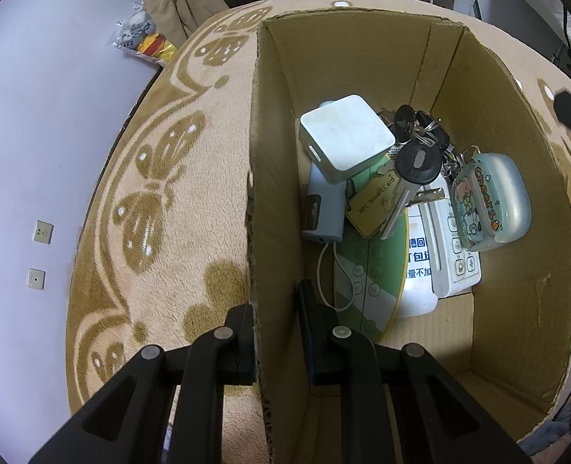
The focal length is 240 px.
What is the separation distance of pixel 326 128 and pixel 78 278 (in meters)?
0.381

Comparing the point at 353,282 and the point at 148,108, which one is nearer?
the point at 353,282

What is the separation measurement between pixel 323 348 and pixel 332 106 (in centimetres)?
13.6

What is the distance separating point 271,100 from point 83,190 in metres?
1.090

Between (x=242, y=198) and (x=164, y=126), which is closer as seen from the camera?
(x=242, y=198)

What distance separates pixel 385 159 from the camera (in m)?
0.145

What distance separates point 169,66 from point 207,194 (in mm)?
317

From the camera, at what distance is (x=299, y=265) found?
13.9 centimetres

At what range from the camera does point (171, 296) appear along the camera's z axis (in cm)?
20.3

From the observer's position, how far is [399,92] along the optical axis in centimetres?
16.0

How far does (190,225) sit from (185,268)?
4.1cm

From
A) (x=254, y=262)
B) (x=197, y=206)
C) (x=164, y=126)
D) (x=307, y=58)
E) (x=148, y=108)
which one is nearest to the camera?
(x=254, y=262)

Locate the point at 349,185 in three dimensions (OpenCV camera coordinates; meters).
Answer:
(0.042, -0.030, 0.151)

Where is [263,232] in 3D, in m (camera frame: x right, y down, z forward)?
(-0.008, 0.000, 0.082)

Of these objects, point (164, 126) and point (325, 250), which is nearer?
point (325, 250)

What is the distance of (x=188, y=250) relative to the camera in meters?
0.208

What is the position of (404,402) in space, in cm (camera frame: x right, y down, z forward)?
(3.7, 5.3, 5.3)

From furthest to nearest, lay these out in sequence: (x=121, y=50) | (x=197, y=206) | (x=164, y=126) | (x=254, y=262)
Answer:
(x=121, y=50) → (x=164, y=126) → (x=197, y=206) → (x=254, y=262)

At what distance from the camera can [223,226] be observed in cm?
20.2

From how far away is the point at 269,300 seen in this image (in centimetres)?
8.1

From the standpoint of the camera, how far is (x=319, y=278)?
0.532 ft

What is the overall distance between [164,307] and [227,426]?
0.426 feet

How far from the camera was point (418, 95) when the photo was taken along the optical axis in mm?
160
